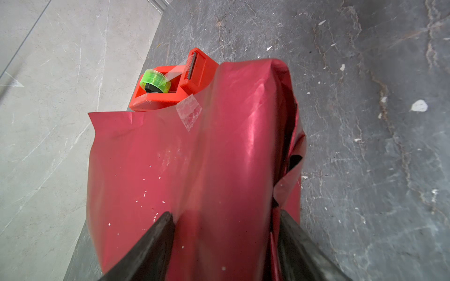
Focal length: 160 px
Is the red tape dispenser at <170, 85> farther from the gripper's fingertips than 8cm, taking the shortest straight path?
Yes

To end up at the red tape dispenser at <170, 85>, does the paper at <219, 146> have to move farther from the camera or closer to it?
farther

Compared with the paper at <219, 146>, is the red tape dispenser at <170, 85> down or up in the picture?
up

